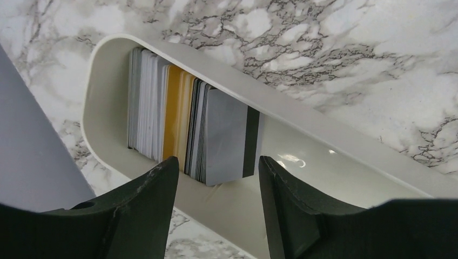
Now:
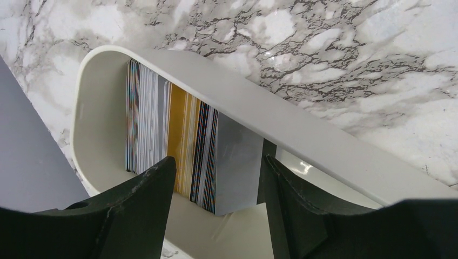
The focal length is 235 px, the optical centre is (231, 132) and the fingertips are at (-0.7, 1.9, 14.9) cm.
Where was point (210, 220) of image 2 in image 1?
[202, 190]
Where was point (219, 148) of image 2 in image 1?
[209, 123]
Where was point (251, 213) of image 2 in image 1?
[238, 186]
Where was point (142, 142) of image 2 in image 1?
[143, 121]
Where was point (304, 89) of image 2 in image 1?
[281, 75]
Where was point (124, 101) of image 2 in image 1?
[127, 84]
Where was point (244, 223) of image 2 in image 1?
[231, 193]
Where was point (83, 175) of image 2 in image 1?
[93, 152]
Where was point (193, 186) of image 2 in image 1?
[187, 161]
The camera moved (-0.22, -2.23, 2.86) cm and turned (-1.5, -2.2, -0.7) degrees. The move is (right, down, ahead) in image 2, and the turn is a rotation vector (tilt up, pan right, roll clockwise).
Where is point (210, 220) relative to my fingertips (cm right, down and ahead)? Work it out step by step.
Same point in image 1: (202, 190)
Lens distortion: small
Without the rotation = (202, 190) rotated by (1.5, 2.2, 0.7) degrees = (211, 183)
Parallax in y = 183 - 220 = -37 px
Pixels from centre = 183 - 132 = 51 px
Depth = (focal length · move down - pixels from centre · move ahead) / parallax = (235 · (-2.23) - 51 · 2.86) / (-37) = (-524.05 - 145.86) / (-37) = -669.91 / (-37) = 18.1 cm
Right of the camera = (x - centre x) · depth / focal length = (210 - 231) · 18.1 / 235 = -1.6 cm
Down from the camera = (y - centre y) · depth / focal length = (220 - 132) · 18.1 / 235 = 6.8 cm
Offset = (right, down, depth) - fingertips = (-1.6, 6.8, 18.1) - (-0.7, 1.9, 14.9) = (-0.9, 4.9, 3.2) cm
Would the fingertips close on that exact spot? no
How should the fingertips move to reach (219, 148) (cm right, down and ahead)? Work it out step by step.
Same point in image 1: (209, 123)
Lens distortion: small
Without the rotation = (209, 123) rotated by (1.5, 2.2, 0.7) degrees = (218, 117)
Parallax in y = 117 - 148 = -31 px
Pixels from centre = 117 - 132 = -15 px
Depth = (focal length · move down - pixels from centre · move ahead) / parallax = (235 · (-2.23) - (-15) · 2.86) / (-31) = (-524.05 - (-42.9)) / (-31) = -481.15 / (-31) = 15.5 cm
Right of the camera = (x - centre x) · depth / focal length = (219 - 231) · 15.5 / 235 = -0.8 cm
Down from the camera = (y - centre y) · depth / focal length = (148 - 132) · 15.5 / 235 = 1.1 cm
Offset = (right, down, depth) - fingertips = (-0.8, 1.1, 15.5) - (-0.7, 1.9, 14.9) = (-0.1, -0.8, 0.6) cm
Would the fingertips close on that exact spot? maybe
